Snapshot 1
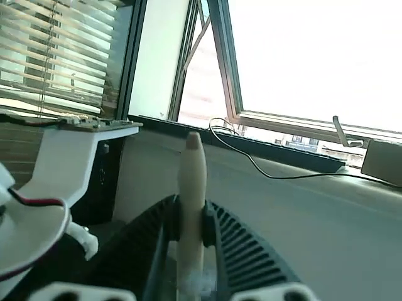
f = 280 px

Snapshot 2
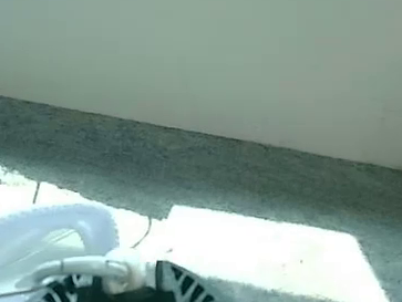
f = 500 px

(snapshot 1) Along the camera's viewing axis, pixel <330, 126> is 29.7 inches out.
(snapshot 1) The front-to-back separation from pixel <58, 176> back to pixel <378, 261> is 8.7 inches.
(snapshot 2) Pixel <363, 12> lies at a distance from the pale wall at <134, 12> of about 7.9 inches.
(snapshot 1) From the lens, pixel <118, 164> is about 26.5 inches away.
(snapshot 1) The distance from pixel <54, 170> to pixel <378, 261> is 15.2 inches.
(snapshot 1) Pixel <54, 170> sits 5.4 inches from the camera.
